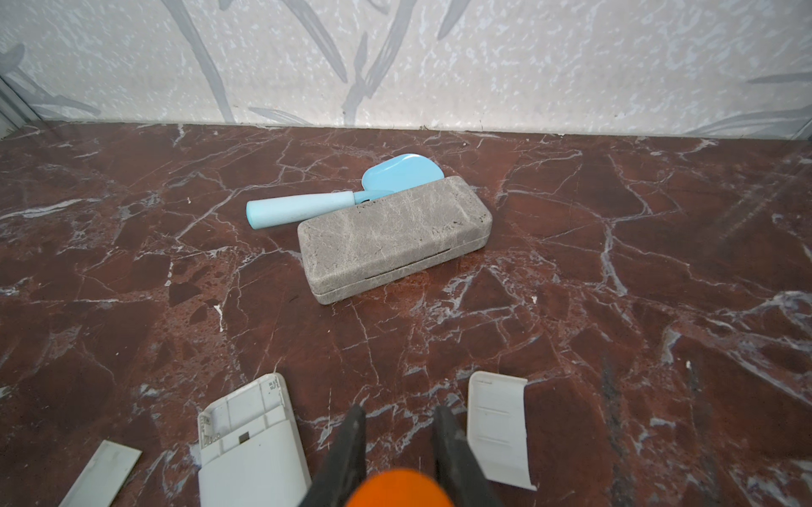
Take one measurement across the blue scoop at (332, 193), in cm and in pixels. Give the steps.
Actual size ≈ 19.9 cm
Edges: (247, 219), (434, 163)
Size in the image = √((434 - 247)² + (219 - 163)²) = 195 px
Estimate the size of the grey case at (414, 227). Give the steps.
Actual size ≈ 15.8 cm
Edges: (304, 266), (483, 204)
Size in the image = √((483 - 304)² + (266 - 204)²) = 189 px
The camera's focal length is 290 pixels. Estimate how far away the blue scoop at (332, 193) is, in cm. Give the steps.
Distance = focal length · actual size / size in the image = 290 · 19.9 / 195 = 29.6 cm
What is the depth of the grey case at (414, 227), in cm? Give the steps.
Distance = focal length · actual size / size in the image = 290 · 15.8 / 189 = 24.2 cm
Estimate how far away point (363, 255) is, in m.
0.224
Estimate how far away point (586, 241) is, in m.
0.264
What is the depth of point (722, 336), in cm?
20.7
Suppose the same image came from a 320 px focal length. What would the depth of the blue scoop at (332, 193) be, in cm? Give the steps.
Distance = focal length · actual size / size in the image = 320 · 19.9 / 195 = 32.7 cm
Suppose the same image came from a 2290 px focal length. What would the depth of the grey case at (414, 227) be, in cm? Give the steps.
Distance = focal length · actual size / size in the image = 2290 · 15.8 / 189 = 191.4 cm
